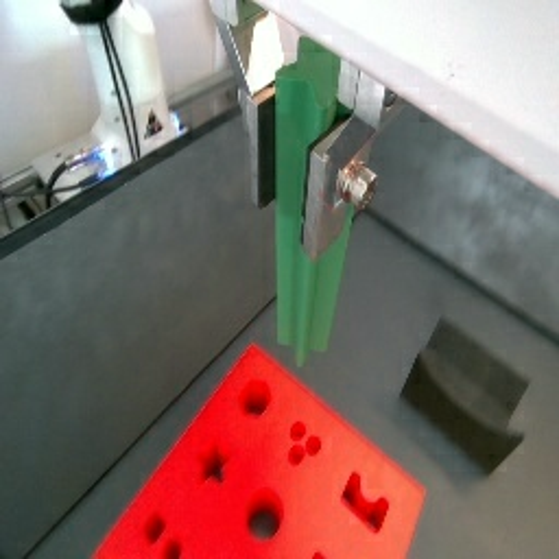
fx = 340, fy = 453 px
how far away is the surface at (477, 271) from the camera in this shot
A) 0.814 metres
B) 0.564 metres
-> B
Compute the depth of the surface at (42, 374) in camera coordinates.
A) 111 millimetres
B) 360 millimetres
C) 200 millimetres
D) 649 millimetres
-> B
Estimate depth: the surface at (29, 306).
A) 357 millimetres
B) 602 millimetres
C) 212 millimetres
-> A
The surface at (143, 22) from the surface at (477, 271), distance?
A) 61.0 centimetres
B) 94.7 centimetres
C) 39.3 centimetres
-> A
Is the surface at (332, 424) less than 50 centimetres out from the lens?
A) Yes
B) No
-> A
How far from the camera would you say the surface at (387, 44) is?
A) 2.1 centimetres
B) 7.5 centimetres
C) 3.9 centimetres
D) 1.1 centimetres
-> B
